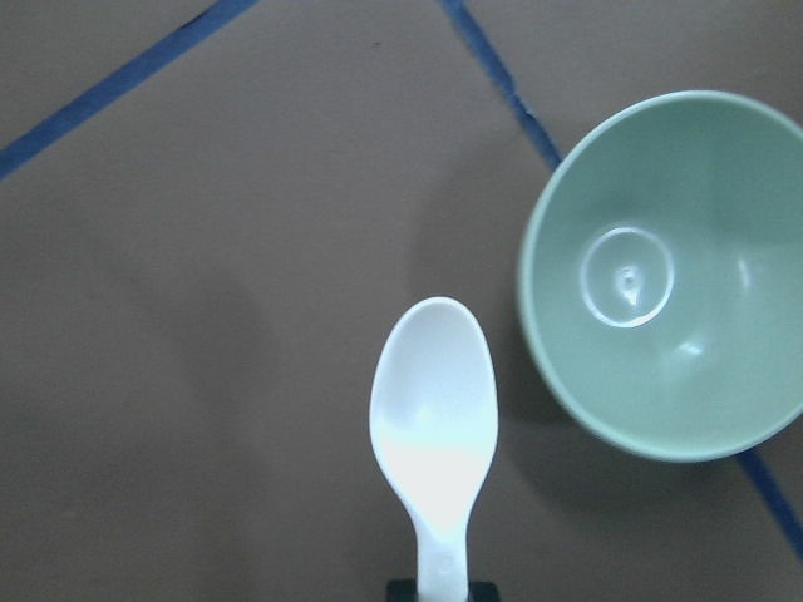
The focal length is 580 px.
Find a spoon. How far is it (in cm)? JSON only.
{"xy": [433, 428], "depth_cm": 15.4}
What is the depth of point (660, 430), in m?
0.24
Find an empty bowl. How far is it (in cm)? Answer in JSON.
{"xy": [671, 277], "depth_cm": 26.6}
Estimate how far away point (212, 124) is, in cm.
25.1
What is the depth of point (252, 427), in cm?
25.4
